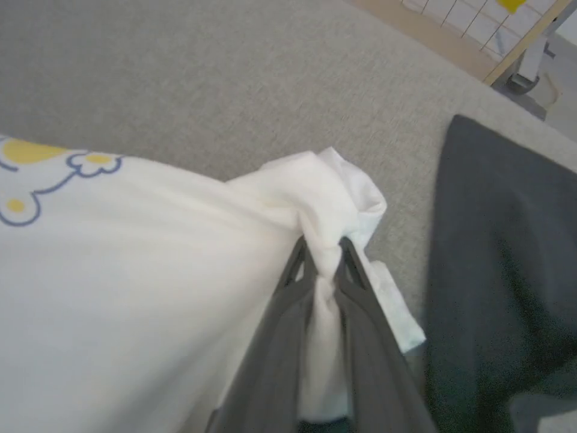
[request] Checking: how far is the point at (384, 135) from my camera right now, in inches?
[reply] 5.9in from the camera.
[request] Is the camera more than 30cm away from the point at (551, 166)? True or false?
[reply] False
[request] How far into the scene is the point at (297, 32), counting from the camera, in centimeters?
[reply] Depth: 16.4cm.
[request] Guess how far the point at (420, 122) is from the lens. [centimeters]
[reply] The camera is 15.4cm from the point at (420, 122).
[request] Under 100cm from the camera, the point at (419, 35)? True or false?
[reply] True
